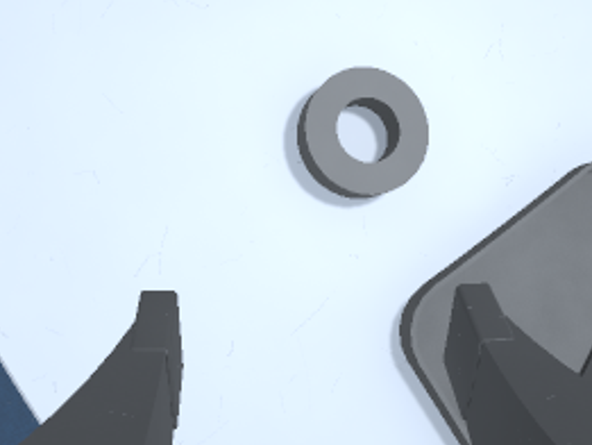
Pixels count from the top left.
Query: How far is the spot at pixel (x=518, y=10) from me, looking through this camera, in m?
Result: That's 0.393 m.
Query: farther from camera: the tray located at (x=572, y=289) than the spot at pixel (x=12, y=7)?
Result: yes
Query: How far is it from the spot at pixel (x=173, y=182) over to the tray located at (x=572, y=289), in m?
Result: Roughly 0.221 m in a straight line.
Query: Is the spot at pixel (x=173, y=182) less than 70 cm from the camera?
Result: yes
